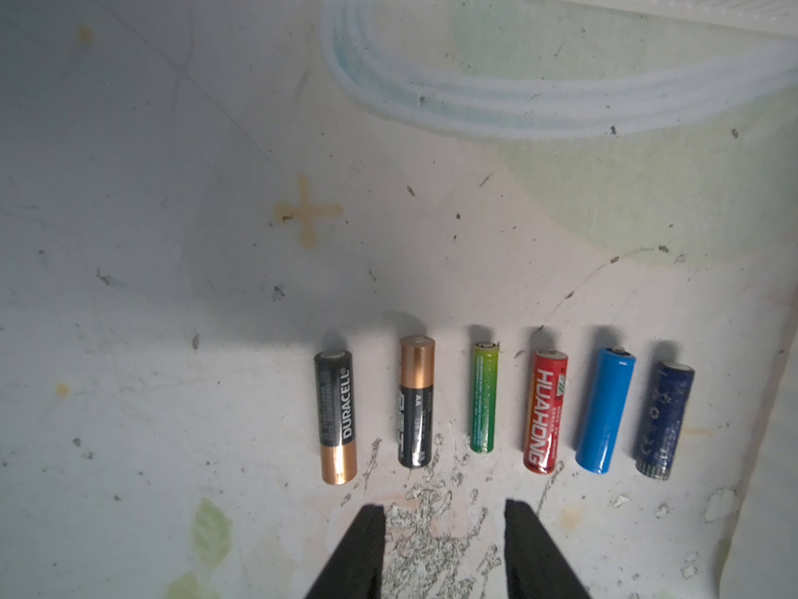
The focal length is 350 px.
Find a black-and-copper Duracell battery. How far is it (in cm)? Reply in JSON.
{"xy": [414, 346], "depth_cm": 13.0}
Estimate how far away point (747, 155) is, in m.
0.140
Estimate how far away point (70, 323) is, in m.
0.128
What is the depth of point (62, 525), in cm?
14.4
